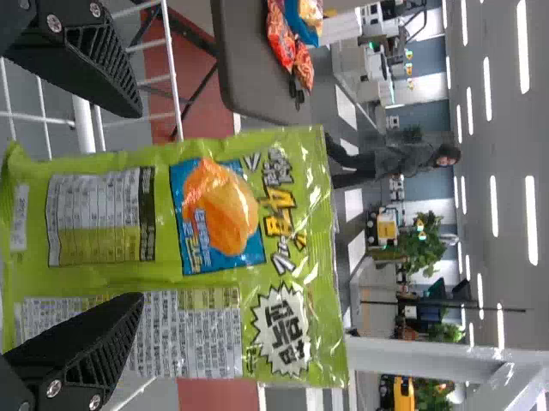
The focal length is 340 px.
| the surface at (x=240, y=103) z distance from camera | 93.8 centimeters. |
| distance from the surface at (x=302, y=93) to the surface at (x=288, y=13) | 29.9 centimeters. |
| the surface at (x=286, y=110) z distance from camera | 126.7 centimeters. |
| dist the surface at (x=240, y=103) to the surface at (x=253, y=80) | 12.3 centimeters. |
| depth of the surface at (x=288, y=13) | 122.4 centimeters. |
